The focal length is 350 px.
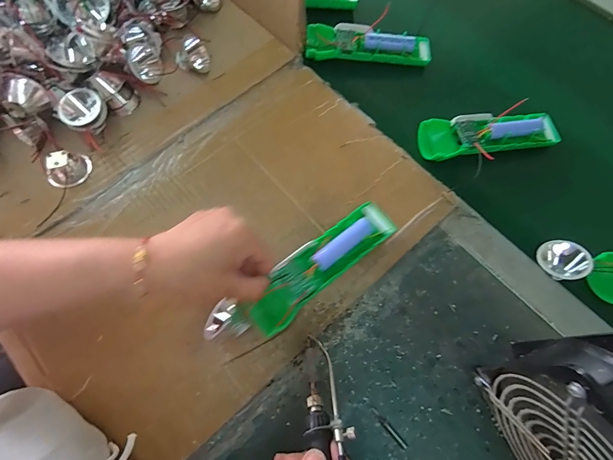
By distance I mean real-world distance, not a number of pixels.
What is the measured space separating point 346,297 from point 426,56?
327 millimetres

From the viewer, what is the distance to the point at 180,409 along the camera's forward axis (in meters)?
0.308

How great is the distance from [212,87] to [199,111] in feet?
0.123

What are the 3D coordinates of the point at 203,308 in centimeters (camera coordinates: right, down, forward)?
(-9.9, 7.5, 33.5)

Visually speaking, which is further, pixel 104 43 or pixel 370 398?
pixel 104 43

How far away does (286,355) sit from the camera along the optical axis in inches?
12.90

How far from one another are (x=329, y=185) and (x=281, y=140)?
3.18 inches

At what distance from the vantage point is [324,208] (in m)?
0.377

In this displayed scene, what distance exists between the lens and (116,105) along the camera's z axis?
391mm

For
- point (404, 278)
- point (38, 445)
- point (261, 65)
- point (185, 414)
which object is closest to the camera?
point (38, 445)

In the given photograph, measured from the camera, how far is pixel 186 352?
325mm

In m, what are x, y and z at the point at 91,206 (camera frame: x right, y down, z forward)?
(-0.224, -0.025, 0.364)

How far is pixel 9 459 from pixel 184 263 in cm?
14.8

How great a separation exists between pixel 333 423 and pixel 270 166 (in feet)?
0.866

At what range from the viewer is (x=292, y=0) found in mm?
387

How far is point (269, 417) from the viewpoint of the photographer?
31.3 centimetres

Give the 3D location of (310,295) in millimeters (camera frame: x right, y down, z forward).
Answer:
(3, 59, 315)

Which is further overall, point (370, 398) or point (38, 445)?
point (370, 398)

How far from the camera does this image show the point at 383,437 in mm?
307

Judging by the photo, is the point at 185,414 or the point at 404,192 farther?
the point at 404,192

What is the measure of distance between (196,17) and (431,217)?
38.1 centimetres

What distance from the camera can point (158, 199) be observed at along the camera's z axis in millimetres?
380

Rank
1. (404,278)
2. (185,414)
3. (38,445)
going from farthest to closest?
(404,278) > (185,414) > (38,445)
